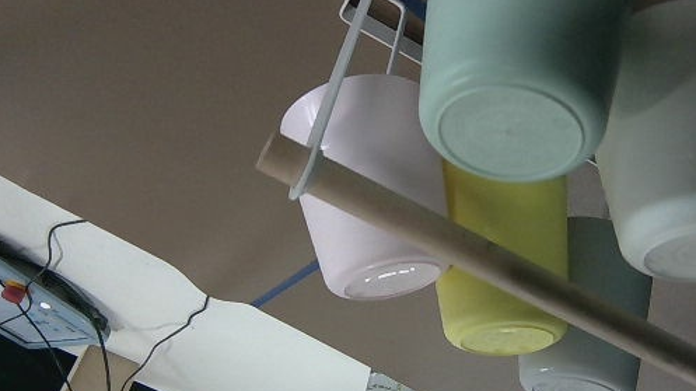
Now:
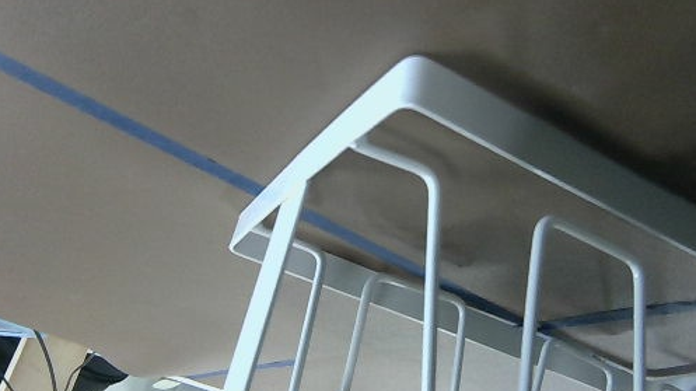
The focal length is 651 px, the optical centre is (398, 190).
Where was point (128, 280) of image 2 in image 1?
[240, 123]
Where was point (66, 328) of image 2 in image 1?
[165, 229]
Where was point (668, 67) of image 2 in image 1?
out of view
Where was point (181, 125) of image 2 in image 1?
out of view
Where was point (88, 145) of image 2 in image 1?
out of view
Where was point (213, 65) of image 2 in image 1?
out of view
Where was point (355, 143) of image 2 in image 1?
out of view
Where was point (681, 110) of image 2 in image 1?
out of view
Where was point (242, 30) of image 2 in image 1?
out of view
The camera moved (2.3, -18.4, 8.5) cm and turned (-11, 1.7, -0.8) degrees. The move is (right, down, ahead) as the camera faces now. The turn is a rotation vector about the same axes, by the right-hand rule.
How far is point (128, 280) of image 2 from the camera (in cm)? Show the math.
Match in image 1: (240, 123)
Lens distortion: small
Without the rotation = (240, 123) rotated by (11, -1.7, 0.8) degrees = (214, -11)
Disparity in y = -11 - 280 = -291 px
Pixels from centre = -11 - 190 = -201 px
Depth = (focal length × move down - pixels from centre × move ahead) / disparity = (651 × (-18.4) - (-201) × 8.5) / (-291) = (-11978.4 - (-1708.5)) / (-291) = -10269.9 / (-291) = 35.3 cm
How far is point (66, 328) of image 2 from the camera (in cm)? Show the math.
Match in image 1: (165, 229)
Lens distortion: small
Without the rotation = (165, 229) rotated by (11, -1.7, 0.8) degrees = (141, 100)
Disparity in y = 100 - 328 = -228 px
Pixels from centre = 100 - 190 = -90 px
Depth = (focal length × move down - pixels from centre × move ahead) / disparity = (651 × (-18.4) - (-90) × 8.5) / (-228) = (-11978.4 - (-765)) / (-228) = -11213.4 / (-228) = 49.2 cm
